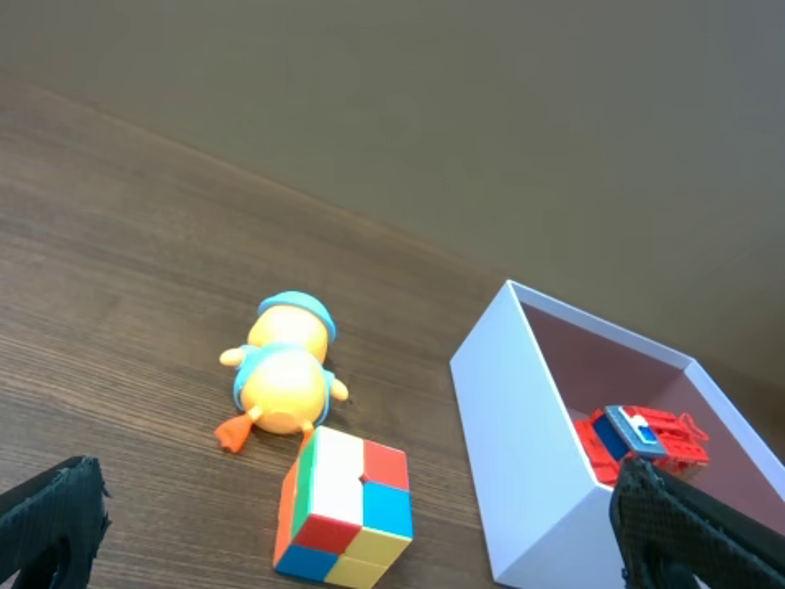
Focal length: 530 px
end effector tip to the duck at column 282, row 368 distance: 20.4 cm
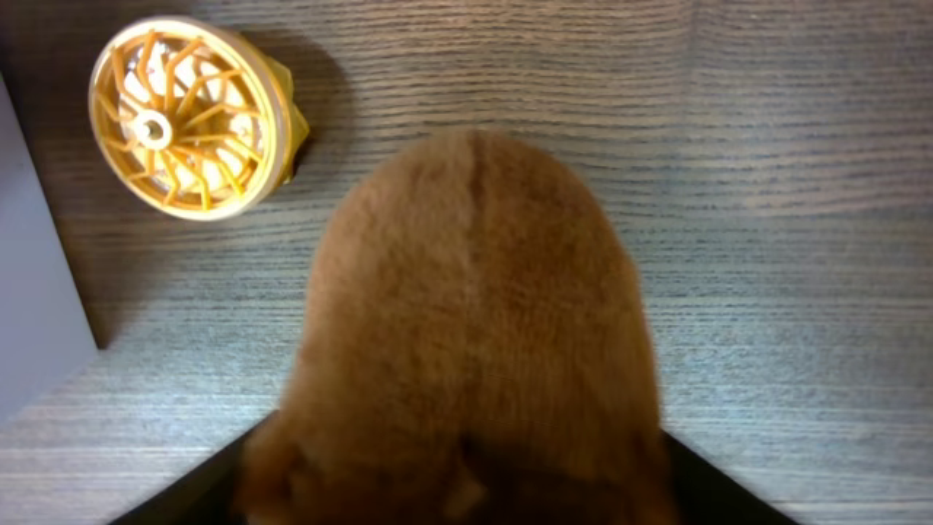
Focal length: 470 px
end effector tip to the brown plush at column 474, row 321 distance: 3.4 cm
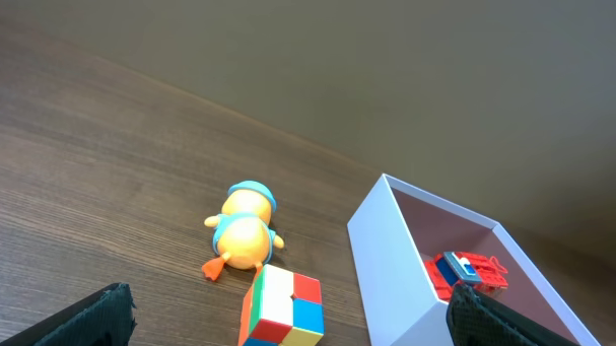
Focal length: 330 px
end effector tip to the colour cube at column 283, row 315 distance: 14.7 cm
